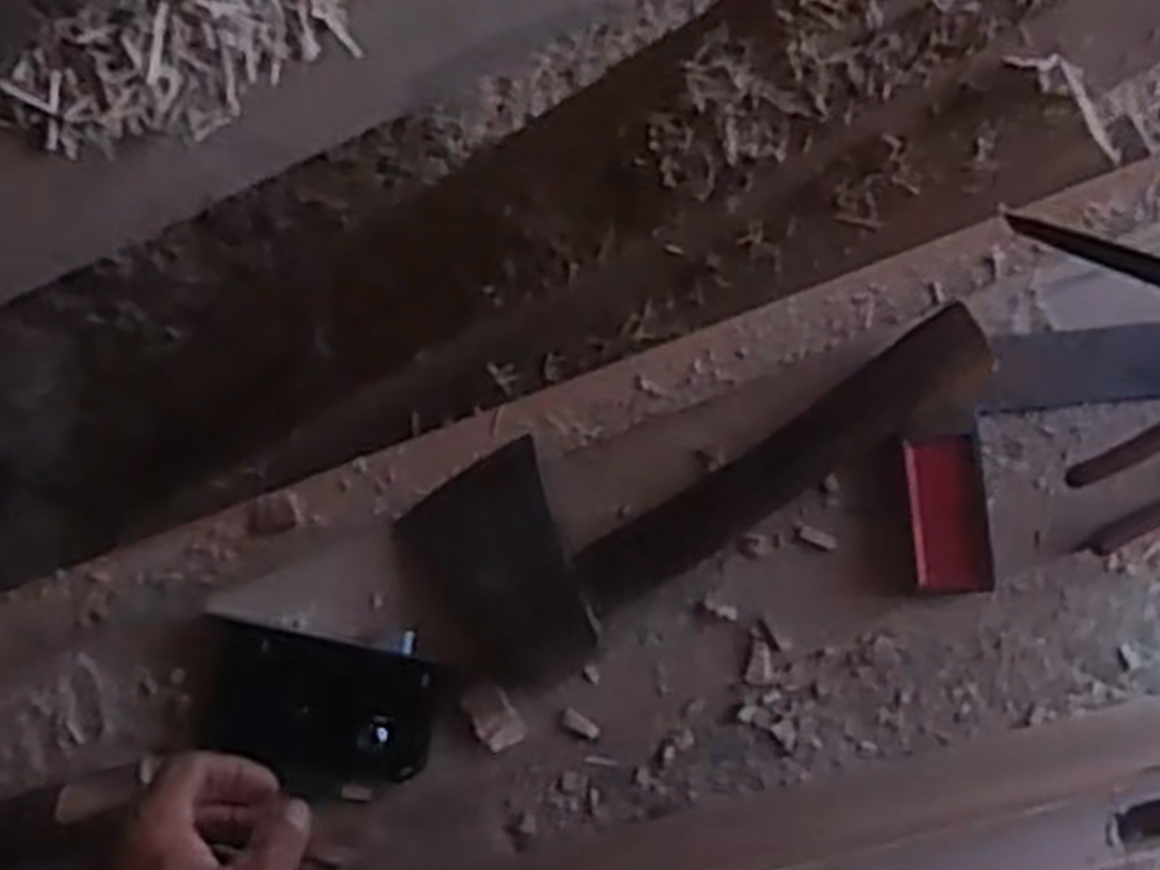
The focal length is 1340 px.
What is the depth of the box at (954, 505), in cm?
65.0
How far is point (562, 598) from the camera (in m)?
0.631
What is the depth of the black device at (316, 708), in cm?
66.9
